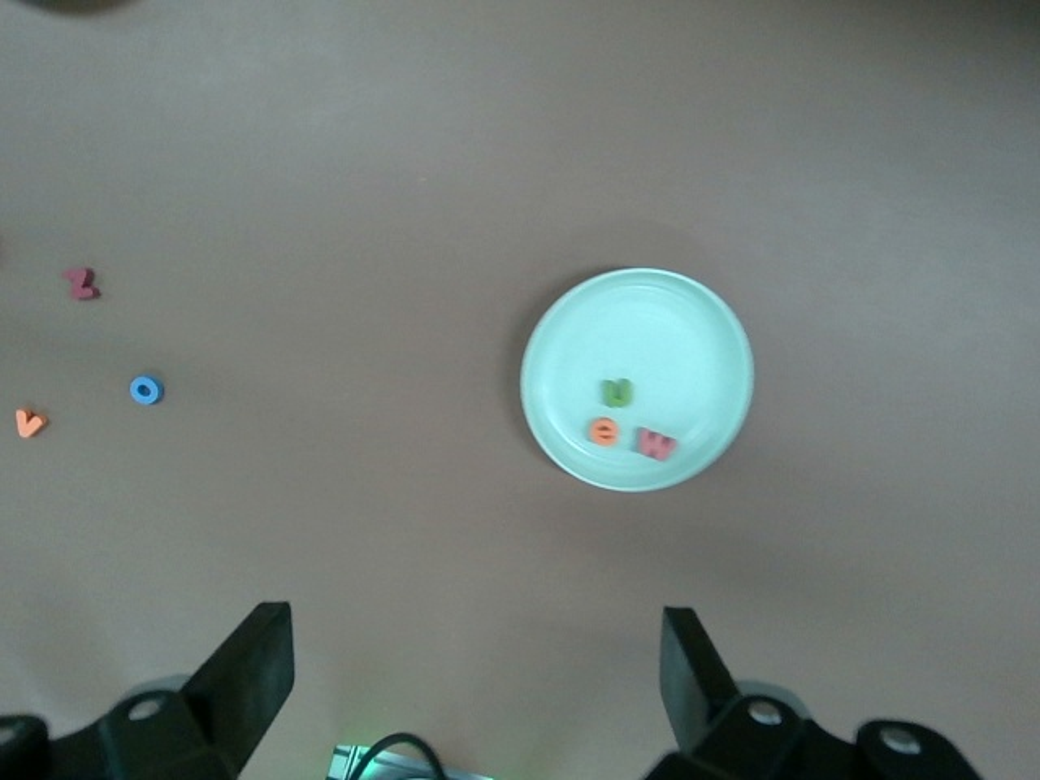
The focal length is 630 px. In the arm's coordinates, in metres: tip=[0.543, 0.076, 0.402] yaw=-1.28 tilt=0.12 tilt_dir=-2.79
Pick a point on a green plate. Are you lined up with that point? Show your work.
Green plate: pixel (650, 325)
Going straight down, the gripper lands at: (503, 353)
Error right in the image: about 0.128 m
Error up in the image: about 0.025 m
Image right, in the arm's axes = (cos(yaw), sin(yaw)) = (cos(-1.28), sin(-1.28)) = (0.287, -0.958)
Image up, in the arm's axes = (-sin(yaw), cos(yaw)) = (0.958, 0.287)
Move = error right * image right + error up * image up = 0.128 * (0.287, -0.958) + 0.025 * (0.958, 0.287) = (0.061, -0.115) m
New position = tip + move = (0.543, 0.076) + (0.061, -0.115) = (0.604, -0.039) m
Distance to move = sqrt(0.061^2 + (-0.115)^2) = 0.130 m
Lined up (within 0.02 m)? 0.130 >= 0.02, so no
